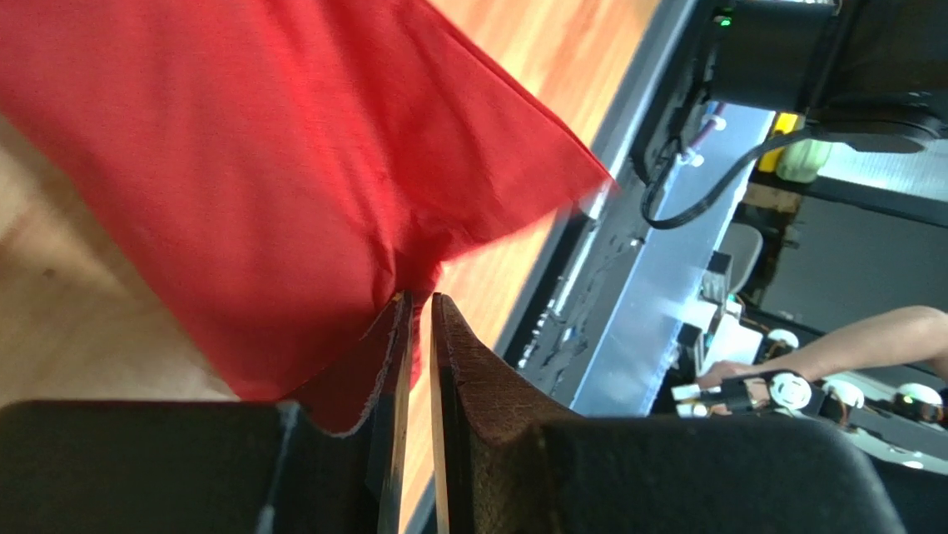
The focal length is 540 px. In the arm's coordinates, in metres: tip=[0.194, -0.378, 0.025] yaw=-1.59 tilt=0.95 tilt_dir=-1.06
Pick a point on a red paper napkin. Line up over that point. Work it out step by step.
Red paper napkin: at (299, 143)
Spot straight below the gripper: (372, 285)
Gap right in the image ≈ -0.029 m
Gap up in the image ≈ 0.051 m
Image right, in the arm's axes = (cos(yaw), sin(yaw)) = (cos(-1.59), sin(-1.59)) = (-0.019, -1.000)
Image up, in the arm's axes = (-sin(yaw), cos(yaw)) = (1.000, -0.019)
Move = gap right × image right + gap up × image up = -0.029 × (-0.019, -1.000) + 0.051 × (1.000, -0.019) = (0.052, 0.028) m
New position = tip + move = (0.194, -0.378) + (0.052, 0.028) = (0.246, -0.350) m
Length of the move = √(0.052² + 0.028²) = 0.059 m
Lined up before the move (within 0.02 m)? 0.059 ≥ 0.02, so no
